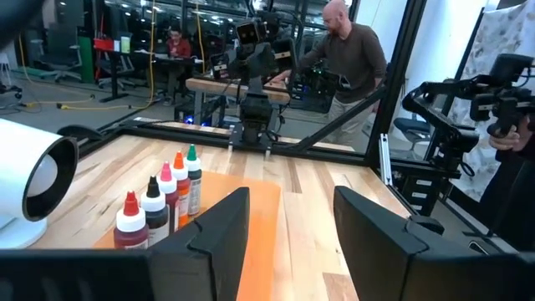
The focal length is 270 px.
- To aim at the small bottle seen at (x=130, y=231), where should the TCP go, across and up or down in cm? Use a full sentence.
- Pointing the fingers straight at the small bottle seen at (x=130, y=231) calls for a shift of 15.4 centimetres left and 11.6 centimetres down.
- how far do I still have to push forward to be even with the small bottle seen at (x=130, y=231)
(Unit: cm) Use a full sentence.
- In the pointing direction, the distance still to close between the jaws and the small bottle seen at (x=130, y=231) is 13.8 centimetres.
